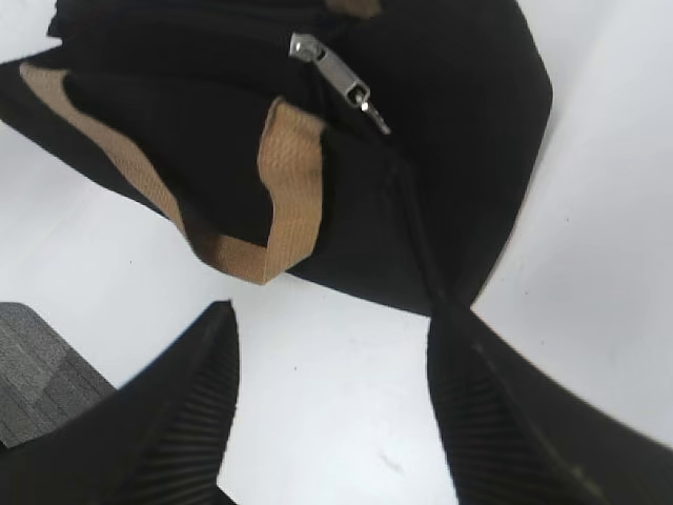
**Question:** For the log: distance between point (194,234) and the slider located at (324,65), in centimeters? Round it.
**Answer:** Approximately 17 centimeters.

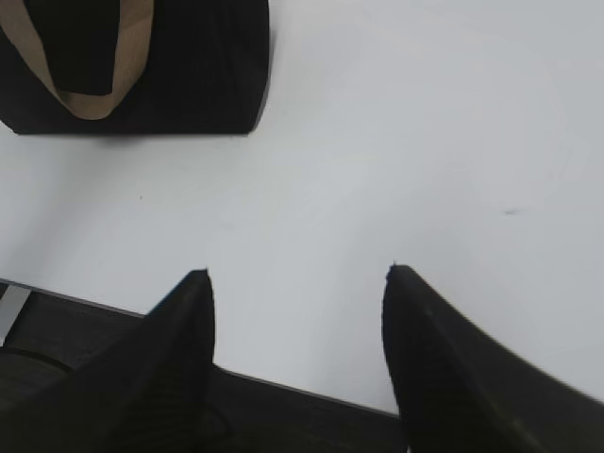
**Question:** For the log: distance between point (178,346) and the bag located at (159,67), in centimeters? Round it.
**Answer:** Approximately 35 centimeters.

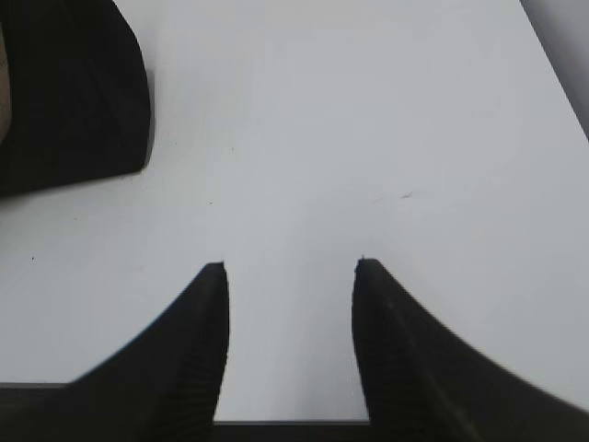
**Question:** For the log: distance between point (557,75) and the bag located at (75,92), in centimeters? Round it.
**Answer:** Approximately 50 centimeters.

